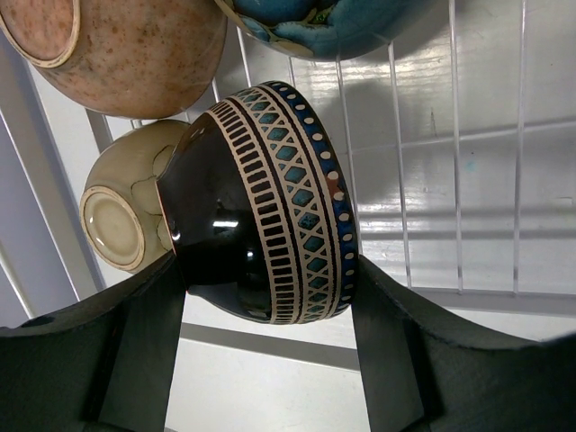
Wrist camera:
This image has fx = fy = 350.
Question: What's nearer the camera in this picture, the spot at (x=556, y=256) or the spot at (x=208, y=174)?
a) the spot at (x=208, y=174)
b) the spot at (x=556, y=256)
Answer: a

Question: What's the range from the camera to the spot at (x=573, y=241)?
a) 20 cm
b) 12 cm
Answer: a

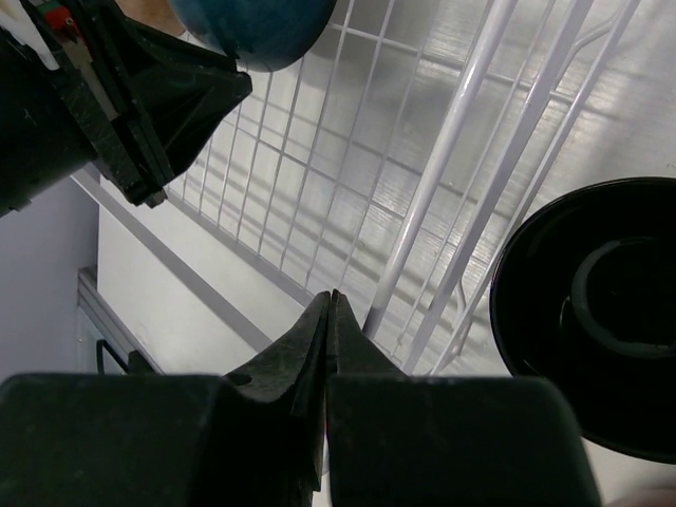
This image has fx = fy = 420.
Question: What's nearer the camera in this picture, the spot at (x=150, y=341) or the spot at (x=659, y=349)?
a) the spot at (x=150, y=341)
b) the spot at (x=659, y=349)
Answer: b

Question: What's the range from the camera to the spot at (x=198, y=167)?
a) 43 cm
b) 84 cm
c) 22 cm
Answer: a

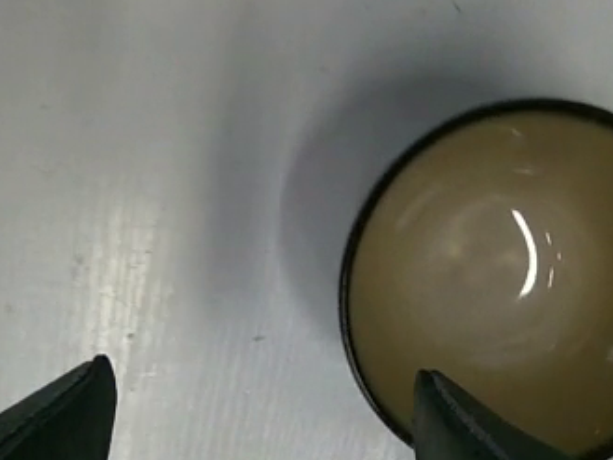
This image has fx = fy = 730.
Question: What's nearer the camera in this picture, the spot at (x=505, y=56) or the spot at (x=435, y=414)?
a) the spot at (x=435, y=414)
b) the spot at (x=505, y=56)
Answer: a

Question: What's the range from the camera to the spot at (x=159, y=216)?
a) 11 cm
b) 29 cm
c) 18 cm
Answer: b

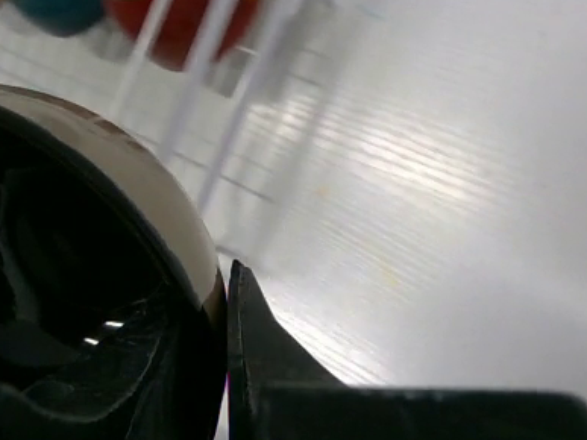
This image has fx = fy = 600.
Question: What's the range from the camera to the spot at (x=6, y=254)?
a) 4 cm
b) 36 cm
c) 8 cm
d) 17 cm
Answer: d

